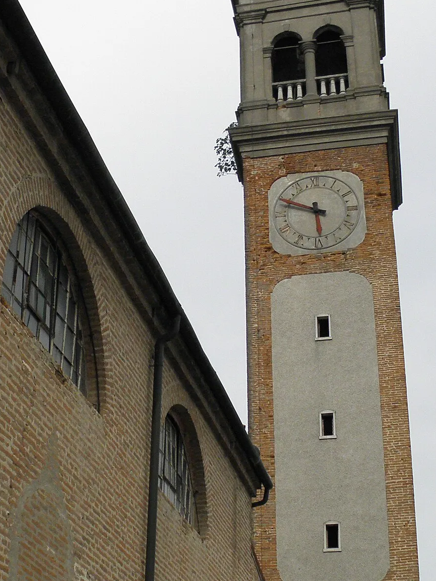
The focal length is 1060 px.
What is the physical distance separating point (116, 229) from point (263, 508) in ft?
39.0

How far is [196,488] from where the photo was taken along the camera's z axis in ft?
47.5

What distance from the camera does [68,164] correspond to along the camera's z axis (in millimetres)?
9599

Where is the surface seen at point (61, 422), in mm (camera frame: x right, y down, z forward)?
(-1350, 1134, 8980)

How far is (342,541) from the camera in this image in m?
20.8

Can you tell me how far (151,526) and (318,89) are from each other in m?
16.4

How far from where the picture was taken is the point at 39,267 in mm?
9365

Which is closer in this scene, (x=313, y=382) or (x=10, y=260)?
(x=10, y=260)

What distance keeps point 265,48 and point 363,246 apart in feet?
19.5

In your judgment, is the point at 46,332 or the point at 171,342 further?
the point at 171,342

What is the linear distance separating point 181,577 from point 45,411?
16.0 feet

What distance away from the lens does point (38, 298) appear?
9.24m

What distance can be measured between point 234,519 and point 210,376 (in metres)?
3.15

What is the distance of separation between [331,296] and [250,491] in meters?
6.39

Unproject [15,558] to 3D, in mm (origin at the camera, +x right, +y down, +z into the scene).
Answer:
(-1522, 2014, 7745)

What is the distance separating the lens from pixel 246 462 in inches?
668

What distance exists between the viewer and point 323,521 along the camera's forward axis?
20918mm

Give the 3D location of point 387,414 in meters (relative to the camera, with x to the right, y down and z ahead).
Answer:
(3.43, 2.53, 21.61)

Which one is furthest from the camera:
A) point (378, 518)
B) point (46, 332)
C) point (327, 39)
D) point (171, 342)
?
point (327, 39)

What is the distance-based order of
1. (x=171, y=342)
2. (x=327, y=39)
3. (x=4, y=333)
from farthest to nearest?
1. (x=327, y=39)
2. (x=171, y=342)
3. (x=4, y=333)

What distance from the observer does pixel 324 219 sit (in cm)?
2371

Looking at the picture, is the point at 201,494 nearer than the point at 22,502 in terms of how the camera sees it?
No

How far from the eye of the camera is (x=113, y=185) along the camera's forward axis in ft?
33.6
